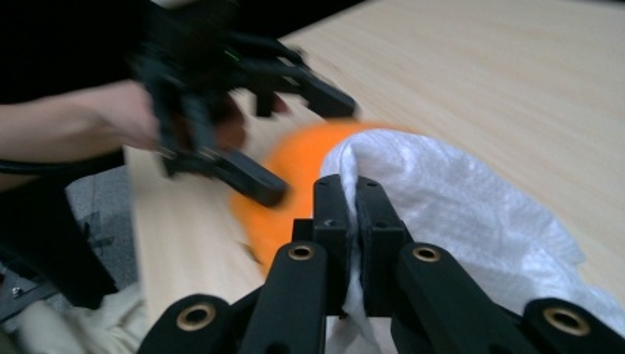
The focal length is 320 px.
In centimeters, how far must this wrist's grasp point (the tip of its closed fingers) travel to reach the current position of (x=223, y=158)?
8.5

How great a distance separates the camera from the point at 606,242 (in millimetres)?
203

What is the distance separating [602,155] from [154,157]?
0.44 metres

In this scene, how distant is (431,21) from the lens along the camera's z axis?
1.599 feet

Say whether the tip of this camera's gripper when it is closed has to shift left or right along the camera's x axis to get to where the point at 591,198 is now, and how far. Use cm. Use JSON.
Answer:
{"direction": "right", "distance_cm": 19.1}

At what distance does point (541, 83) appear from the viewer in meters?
0.33

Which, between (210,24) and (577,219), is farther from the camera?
(577,219)

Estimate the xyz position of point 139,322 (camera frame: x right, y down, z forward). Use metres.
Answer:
(-0.176, 0.149, 0.325)

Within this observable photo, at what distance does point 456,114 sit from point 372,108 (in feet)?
0.29

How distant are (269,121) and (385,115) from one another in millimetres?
138

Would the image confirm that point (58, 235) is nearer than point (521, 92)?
No

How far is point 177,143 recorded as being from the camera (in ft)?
0.59

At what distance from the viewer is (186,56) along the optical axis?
7.46 inches

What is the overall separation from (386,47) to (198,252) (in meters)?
0.37

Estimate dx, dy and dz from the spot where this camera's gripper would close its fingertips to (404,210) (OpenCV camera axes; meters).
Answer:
(0.031, 0.008, 0.026)

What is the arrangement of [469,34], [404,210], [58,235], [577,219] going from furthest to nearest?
[469,34], [58,235], [577,219], [404,210]

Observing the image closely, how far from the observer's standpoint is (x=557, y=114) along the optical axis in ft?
0.96

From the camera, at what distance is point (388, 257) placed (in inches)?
2.94

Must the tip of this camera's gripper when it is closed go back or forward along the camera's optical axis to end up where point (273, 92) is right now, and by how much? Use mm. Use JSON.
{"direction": "forward", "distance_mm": 110}

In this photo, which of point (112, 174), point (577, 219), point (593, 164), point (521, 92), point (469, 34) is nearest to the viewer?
point (577, 219)

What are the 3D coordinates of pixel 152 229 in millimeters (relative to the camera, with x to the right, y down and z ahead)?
(-149, 49, 297)

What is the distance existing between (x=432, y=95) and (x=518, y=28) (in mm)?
185

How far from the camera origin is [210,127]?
0.601ft

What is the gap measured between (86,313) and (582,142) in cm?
52.7

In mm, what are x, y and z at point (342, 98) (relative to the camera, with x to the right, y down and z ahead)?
(20, -52, 214)

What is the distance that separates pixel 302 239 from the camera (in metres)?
0.09

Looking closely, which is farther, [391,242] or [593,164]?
[593,164]
